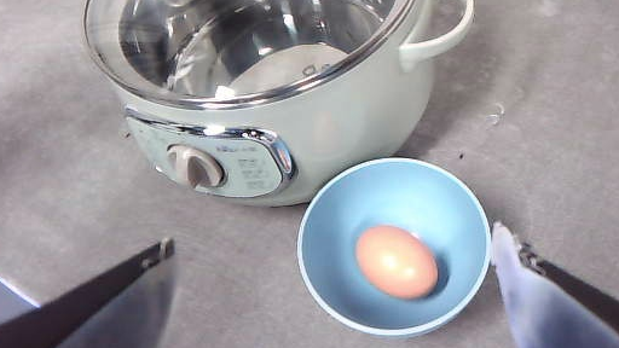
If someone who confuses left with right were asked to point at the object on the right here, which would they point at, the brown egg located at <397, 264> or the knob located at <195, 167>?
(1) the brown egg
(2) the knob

(2)

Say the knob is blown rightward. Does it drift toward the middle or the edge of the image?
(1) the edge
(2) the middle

(2)

